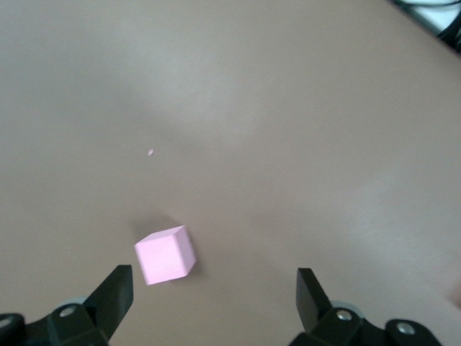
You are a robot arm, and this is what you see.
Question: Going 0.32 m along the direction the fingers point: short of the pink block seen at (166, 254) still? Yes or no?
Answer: No

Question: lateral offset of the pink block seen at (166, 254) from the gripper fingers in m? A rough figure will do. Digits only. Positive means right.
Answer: -0.08

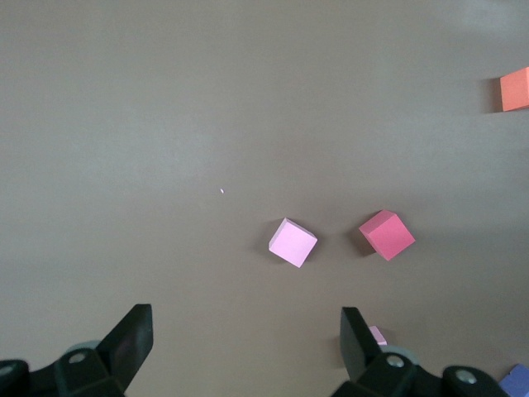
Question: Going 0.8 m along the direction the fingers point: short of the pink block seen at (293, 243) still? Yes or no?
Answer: No

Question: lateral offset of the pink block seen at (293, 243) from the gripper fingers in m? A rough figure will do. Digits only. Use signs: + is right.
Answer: 0.05

